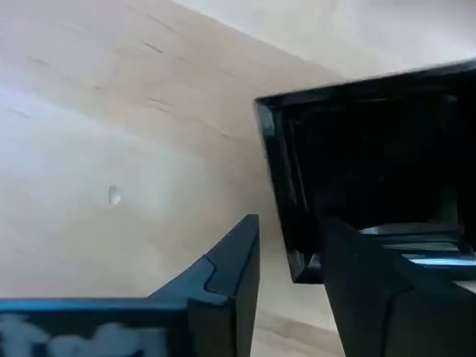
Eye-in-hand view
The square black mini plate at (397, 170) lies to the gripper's right.
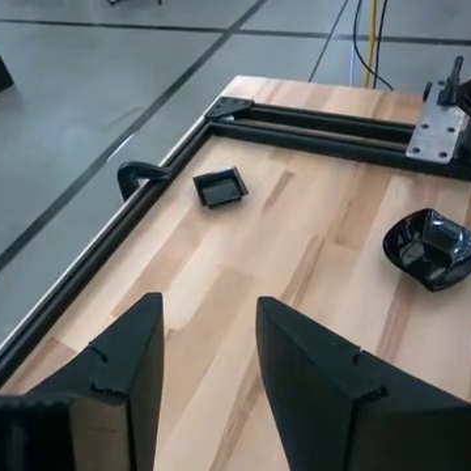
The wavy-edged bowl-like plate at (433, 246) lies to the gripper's right.
